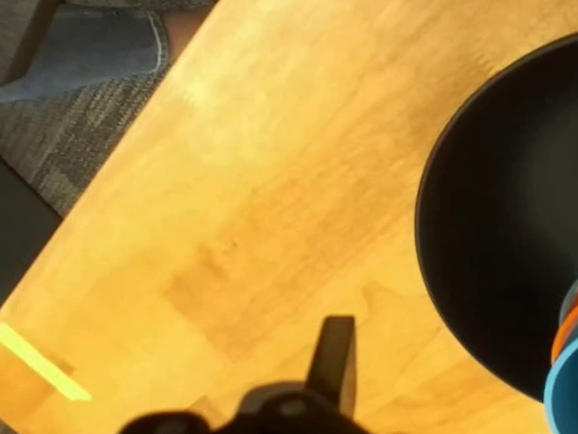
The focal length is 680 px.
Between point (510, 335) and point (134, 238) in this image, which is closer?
point (510, 335)

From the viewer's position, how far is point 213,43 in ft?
1.165

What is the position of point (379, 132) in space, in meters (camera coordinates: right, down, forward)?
(0.045, -0.041, 0.335)

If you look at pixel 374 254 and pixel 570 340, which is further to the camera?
pixel 374 254

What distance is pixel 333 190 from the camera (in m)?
0.364

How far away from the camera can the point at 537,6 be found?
0.895ft

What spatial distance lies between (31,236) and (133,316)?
1.188 meters

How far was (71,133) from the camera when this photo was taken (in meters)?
1.519

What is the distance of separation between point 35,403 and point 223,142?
35.0cm

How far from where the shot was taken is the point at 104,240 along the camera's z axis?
466 millimetres

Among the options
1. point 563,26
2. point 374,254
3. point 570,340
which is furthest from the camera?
point 374,254

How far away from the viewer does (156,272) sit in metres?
0.459

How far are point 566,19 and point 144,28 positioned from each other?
88.7 cm

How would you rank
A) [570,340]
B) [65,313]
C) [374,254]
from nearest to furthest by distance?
[570,340] → [374,254] → [65,313]

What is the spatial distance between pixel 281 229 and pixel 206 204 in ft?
0.158

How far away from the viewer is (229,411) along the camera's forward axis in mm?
502

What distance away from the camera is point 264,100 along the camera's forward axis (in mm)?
357

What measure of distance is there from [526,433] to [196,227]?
0.772ft

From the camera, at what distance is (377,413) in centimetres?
43.4

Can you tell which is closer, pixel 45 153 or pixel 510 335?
pixel 510 335

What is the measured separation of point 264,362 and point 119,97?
3.446 feet

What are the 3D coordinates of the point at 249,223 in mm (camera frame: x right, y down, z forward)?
(-22, 4, 403)

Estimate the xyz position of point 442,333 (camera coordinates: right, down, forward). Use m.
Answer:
(0.087, 0.067, 0.378)
